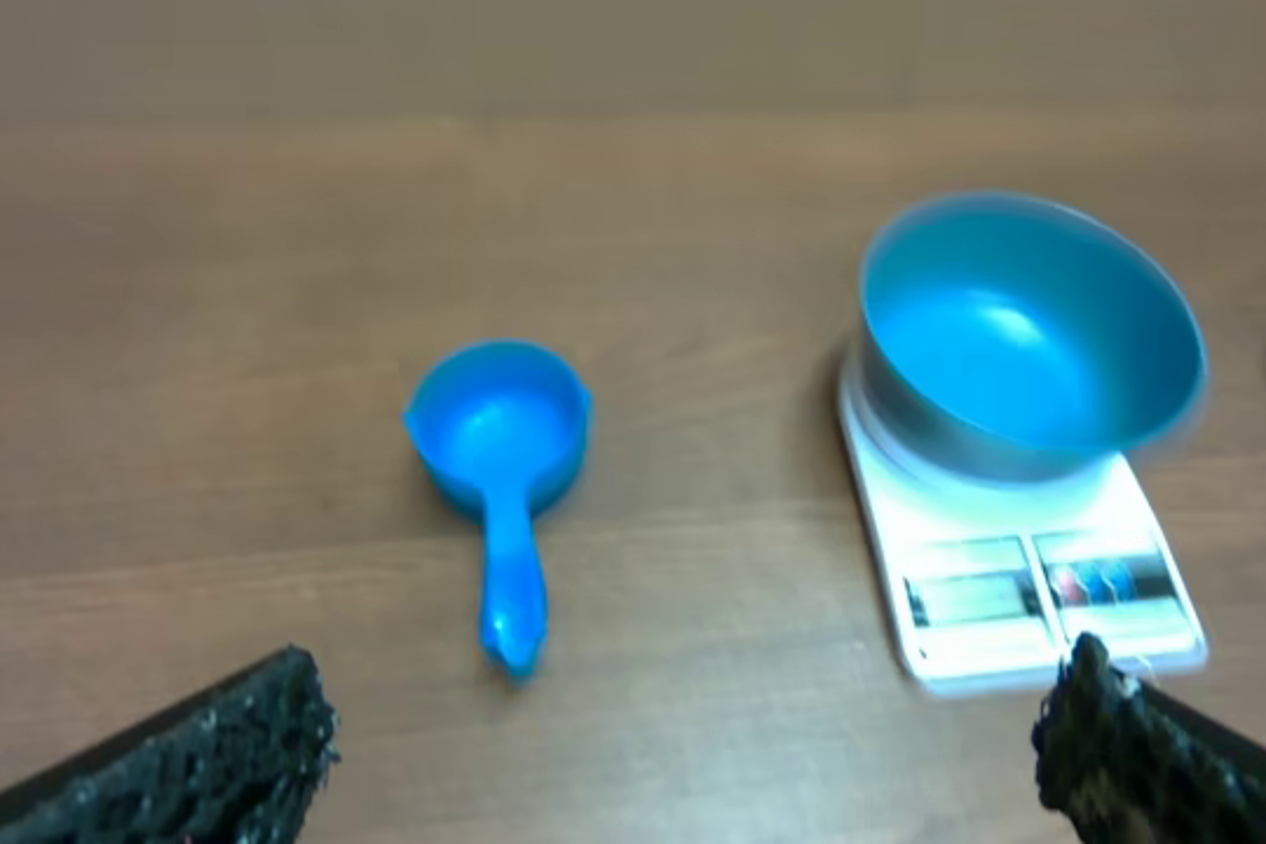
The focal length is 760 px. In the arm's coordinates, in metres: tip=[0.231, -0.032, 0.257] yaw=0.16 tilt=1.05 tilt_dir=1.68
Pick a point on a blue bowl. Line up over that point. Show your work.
Blue bowl: at (1035, 362)
Spot straight below the gripper: below the picture
Gap right in the picture ≈ 0.212 m
Gap up in the picture ≈ 0.248 m
Picture right, in the arm's axes = (cos(yaw), sin(yaw)) = (cos(0.16), sin(0.16)) = (0.987, 0.159)
Picture up, in the arm's axes = (-sin(yaw), cos(yaw)) = (-0.159, 0.987)
Move = gap right * picture right + gap up * picture up = 0.212 * (0.987, 0.159) + 0.248 * (-0.159, 0.987) = (0.170, 0.278) m
Target = tip + move = (0.231, -0.032) + (0.170, 0.278) = (0.401, 0.246) m
Distance to move = sqrt(0.170^2 + 0.278^2) = 0.326 m
Lined up before moving (within 0.02 m)? 0.326 >= 0.02, so no
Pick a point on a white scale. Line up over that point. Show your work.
White scale: at (1023, 563)
Spot straight below the gripper: below the picture
Gap right in the picture ≈ 0.188 m
Gap up in the picture ≈ 0.133 m
Picture right, in the arm's axes = (cos(yaw), sin(yaw)) = (cos(0.16), sin(0.16)) = (0.987, 0.159)
Picture up, in the arm's axes = (-sin(yaw), cos(yaw)) = (-0.159, 0.987)
Move = gap right * picture right + gap up * picture up = 0.188 * (0.987, 0.159) + 0.133 * (-0.159, 0.987) = (0.164, 0.161) m
Target = tip + move = (0.231, -0.032) + (0.164, 0.161) = (0.395, 0.129) m
Distance to move = sqrt(0.164^2 + 0.161^2) = 0.230 m
Lined up before moving (within 0.02 m)? 0.230 >= 0.02, so no
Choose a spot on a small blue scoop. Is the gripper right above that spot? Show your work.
Small blue scoop: at (498, 411)
Spot straight below the gripper: below the picture
Gap right in the picture ≈ -0.091 m
Gap up in the picture ≈ 0.220 m
Picture right, in the arm's axes = (cos(yaw), sin(yaw)) = (cos(0.16), sin(0.16)) = (0.987, 0.159)
Picture up, in the arm's axes = (-sin(yaw), cos(yaw)) = (-0.159, 0.987)
Move = gap right * picture right + gap up * picture up = -0.091 * (0.987, 0.159) + 0.220 * (-0.159, 0.987) = (-0.125, 0.203) m
Target = tip + move = (0.231, -0.032) + (-0.125, 0.203) = (0.106, 0.171) m
Distance to move = sqrt((-0.125)^2 + 0.203^2) = 0.238 m
Lined up (within 0.02 m)? 0.238 >= 0.02, so no
